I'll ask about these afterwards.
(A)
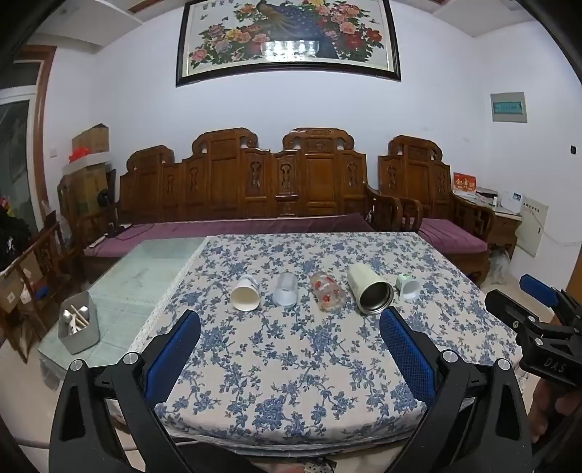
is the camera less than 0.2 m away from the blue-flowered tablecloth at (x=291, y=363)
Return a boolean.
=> false
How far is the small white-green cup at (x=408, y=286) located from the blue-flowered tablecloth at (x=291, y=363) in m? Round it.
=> 0.37
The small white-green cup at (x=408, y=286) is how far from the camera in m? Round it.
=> 0.53
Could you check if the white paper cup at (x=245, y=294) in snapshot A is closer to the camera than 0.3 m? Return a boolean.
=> false
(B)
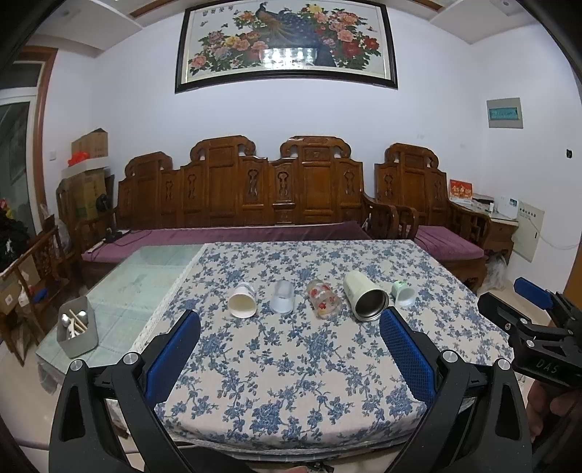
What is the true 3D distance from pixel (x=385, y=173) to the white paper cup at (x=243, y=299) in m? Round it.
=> 1.54
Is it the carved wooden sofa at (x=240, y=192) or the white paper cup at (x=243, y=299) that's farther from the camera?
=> carved wooden sofa
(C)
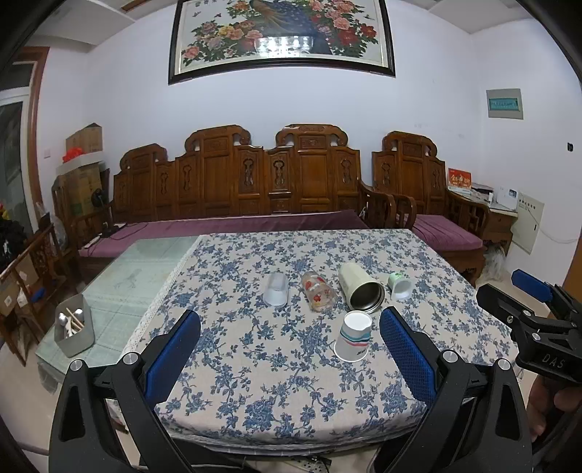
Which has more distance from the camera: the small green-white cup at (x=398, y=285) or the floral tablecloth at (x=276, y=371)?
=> small green-white cup
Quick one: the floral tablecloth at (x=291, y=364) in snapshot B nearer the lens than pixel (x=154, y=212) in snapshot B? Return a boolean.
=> true
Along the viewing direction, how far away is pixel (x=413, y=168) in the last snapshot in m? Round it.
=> 1.53
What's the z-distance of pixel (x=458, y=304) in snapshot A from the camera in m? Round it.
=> 0.49
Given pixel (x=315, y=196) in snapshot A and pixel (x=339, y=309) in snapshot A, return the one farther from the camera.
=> pixel (x=315, y=196) in snapshot A
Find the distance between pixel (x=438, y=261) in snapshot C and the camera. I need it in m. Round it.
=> 0.71
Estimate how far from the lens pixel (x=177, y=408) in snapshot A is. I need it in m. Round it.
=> 0.27
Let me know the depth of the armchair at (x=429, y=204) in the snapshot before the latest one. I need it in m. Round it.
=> 1.59
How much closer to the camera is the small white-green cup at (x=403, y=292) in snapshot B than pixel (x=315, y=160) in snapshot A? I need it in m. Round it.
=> 1.01
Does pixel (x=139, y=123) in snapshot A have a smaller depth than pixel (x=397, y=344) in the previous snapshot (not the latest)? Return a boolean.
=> false
